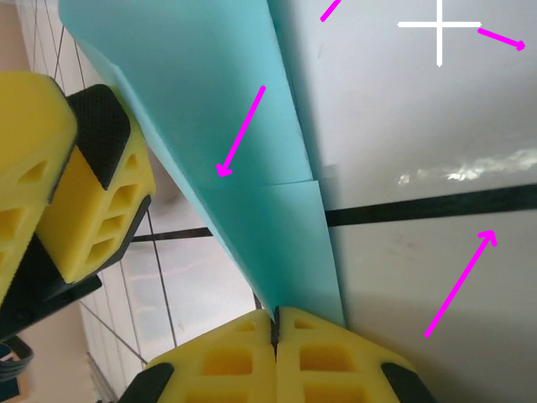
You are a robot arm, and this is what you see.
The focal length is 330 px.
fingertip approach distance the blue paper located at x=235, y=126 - 1.8 cm
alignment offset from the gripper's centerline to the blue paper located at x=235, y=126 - left by 1.1 cm, up by 5.2 cm
